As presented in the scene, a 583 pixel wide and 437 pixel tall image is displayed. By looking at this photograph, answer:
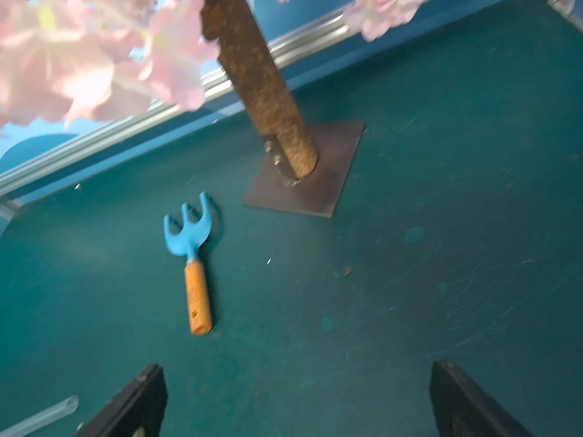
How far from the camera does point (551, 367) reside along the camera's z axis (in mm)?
213

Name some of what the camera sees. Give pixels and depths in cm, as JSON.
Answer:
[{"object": "square plate", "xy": [324, 184], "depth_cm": 38.0}, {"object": "test tube", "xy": [26, 425], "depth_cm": 37.4}]

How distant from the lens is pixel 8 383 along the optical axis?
0.430 metres

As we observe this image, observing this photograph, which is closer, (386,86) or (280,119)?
(280,119)

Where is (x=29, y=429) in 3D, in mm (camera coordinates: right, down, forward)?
(-319, 239, 369)

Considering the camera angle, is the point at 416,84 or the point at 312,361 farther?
the point at 416,84

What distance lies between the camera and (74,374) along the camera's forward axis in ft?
1.274

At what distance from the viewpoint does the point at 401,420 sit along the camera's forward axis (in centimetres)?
23.0

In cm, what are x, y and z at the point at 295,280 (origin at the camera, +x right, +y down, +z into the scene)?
(0.4, 6.2, 32.8)

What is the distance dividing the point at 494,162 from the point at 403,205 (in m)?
0.098

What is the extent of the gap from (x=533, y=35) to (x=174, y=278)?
551mm

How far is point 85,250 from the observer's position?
52.9 cm

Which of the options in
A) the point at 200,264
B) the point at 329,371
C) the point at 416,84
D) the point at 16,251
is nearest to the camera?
the point at 329,371

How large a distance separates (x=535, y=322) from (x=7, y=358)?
67.1 cm

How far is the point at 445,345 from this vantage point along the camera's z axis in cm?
24.3

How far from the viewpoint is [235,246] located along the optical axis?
15.32 inches

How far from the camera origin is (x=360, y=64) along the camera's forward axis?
1.613 ft

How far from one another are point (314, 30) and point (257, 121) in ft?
0.611
